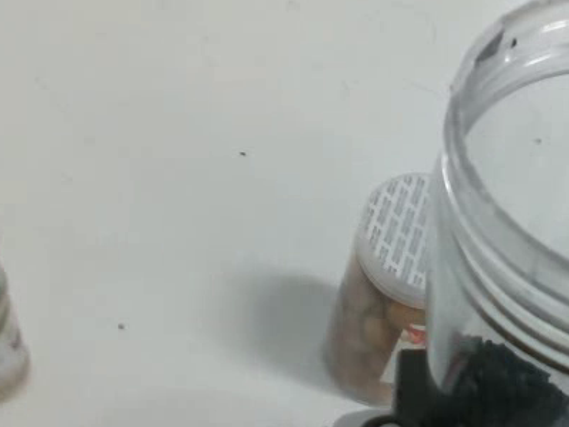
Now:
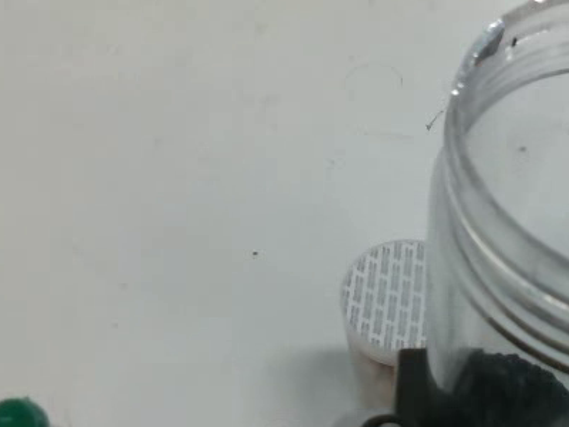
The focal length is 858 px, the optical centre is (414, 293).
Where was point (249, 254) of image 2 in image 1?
[237, 153]
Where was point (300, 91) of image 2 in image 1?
[328, 8]
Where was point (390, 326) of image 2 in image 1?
[410, 259]
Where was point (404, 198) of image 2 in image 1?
[412, 149]
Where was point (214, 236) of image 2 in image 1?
[202, 124]
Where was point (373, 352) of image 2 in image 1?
[383, 279]
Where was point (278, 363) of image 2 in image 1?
[242, 275]
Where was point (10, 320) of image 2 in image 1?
out of view
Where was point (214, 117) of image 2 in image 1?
[231, 3]
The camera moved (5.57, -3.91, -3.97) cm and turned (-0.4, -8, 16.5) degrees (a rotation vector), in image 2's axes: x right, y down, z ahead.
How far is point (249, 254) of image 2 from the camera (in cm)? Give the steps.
In image 1: (237, 153)
Lens distortion: small
With the camera's turn undone = (237, 153) rotated by (0.4, 8, -16.5) degrees = (325, 188)
Shift in x = 325 − 249 = 76 px
Pixels from centre = 325 − 414 = -89 px
Depth = (focal length × move right − pixels from centre × move ahead) ÷ shift = (858 × 5.57 − (-89) × (-3.97)) ÷ 76 = (4779.06 − 353.33) ÷ 76 = 4425.73 ÷ 76 = 58.2 cm
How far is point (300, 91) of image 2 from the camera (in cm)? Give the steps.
In image 1: (328, 8)
Lens distortion: small
With the camera's turn undone = (328, 8) rotated by (0.4, 8, -16.5) degrees = (369, 23)
Shift in x = 369 − 300 = 69 px
Pixels from centre = 369 − 414 = -45 px
Depth = (focal length × move right − pixels from centre × move ahead) ÷ shift = (858 × 5.57 − (-45) × (-3.97)) ÷ 69 = (4779.06 − 178.65) ÷ 69 = 4600.41 ÷ 69 = 66.7 cm
